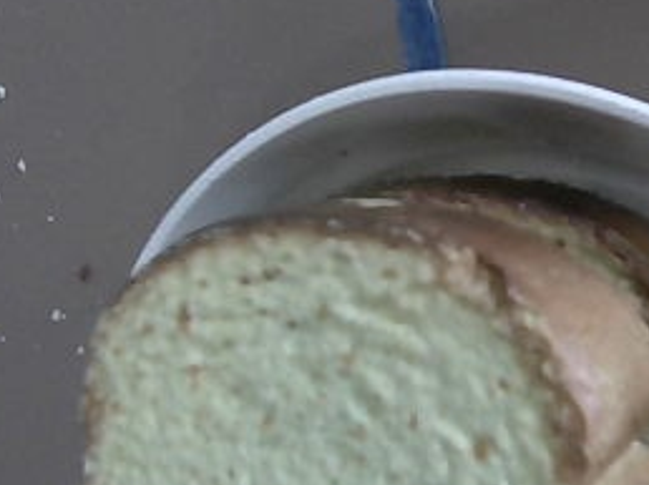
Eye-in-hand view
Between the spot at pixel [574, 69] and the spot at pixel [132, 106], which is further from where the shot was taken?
the spot at pixel [132, 106]
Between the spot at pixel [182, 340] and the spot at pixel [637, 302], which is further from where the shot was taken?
the spot at pixel [182, 340]
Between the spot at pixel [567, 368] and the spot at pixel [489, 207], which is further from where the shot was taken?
the spot at pixel [489, 207]
